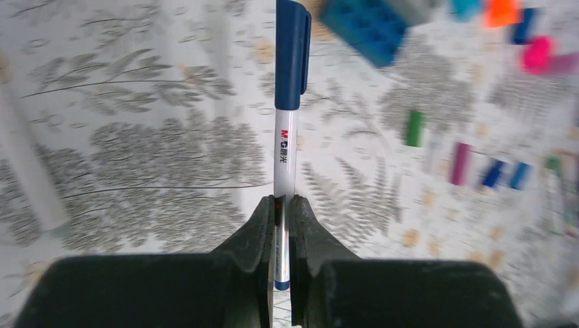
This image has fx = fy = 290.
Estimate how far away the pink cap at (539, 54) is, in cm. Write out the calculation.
Actual span ≈ 2.8 cm
Endpoints: (523, 51), (550, 57)
Span in pixels = sqrt((550 - 523)^2 + (57 - 51)^2) = 28 px
Distance from the camera = focal length * actual span / span in pixels = 290 * 2.8 / 28 = 29.0 cm
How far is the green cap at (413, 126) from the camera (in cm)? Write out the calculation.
Actual span ≈ 3.1 cm
Endpoints: (412, 146), (415, 111)
Span in pixels = sqrt((415 - 412)^2 + (146 - 111)^2) = 35 px
Distance from the camera = focal length * actual span / span in pixels = 290 * 3.1 / 35 = 25.7 cm
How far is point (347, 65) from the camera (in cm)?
22.6
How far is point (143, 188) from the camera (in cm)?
18.5
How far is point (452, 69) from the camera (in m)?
0.271
